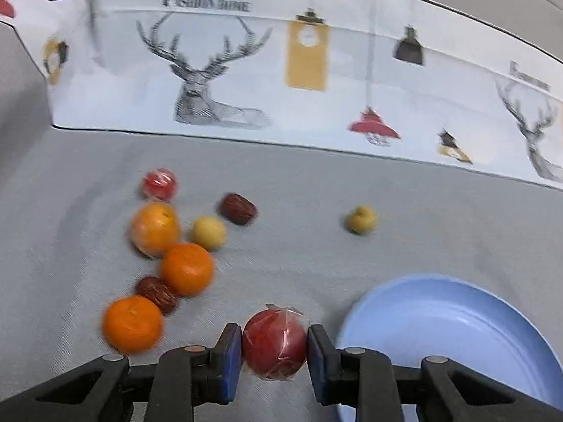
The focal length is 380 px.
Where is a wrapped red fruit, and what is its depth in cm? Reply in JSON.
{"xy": [273, 343], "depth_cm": 13.5}
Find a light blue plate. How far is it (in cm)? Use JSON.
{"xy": [454, 338], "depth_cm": 26.4}
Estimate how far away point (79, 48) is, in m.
0.417
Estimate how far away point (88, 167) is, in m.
0.336
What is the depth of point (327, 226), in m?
0.348
